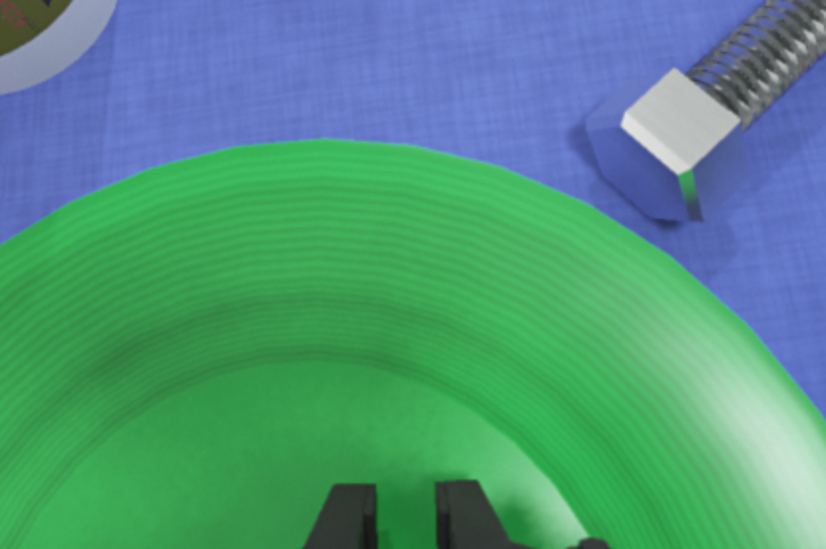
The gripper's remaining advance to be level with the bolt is 11 mm.
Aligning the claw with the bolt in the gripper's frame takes 79 mm right and 98 mm up.
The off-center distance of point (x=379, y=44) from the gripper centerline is 7 mm left.
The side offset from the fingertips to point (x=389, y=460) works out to 4 mm left.
